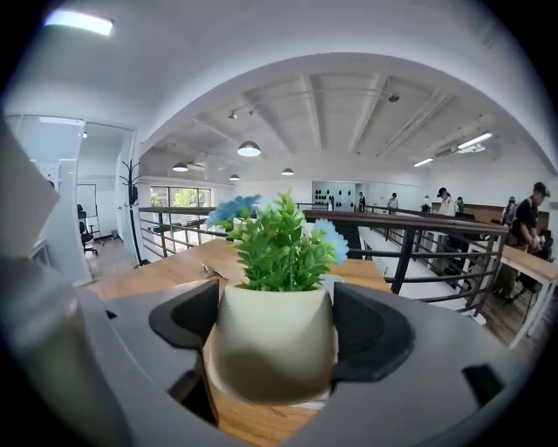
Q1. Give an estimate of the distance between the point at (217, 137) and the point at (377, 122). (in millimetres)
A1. 5774 millimetres.

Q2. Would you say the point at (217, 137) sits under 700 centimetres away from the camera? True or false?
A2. True.

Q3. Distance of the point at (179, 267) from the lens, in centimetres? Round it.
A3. 51 centimetres.

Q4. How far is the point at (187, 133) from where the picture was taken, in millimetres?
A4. 3731 millimetres.

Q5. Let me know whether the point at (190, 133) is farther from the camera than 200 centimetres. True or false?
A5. True.

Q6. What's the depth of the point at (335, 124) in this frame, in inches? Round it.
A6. 155 inches.

